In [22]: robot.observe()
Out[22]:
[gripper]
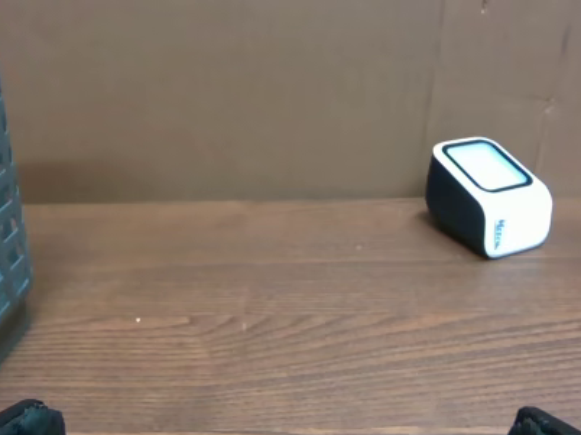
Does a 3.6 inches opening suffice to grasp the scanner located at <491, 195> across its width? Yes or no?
no

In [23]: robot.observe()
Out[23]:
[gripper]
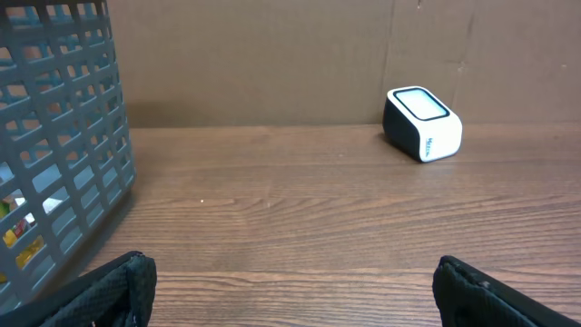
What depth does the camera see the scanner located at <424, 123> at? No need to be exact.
18 inches

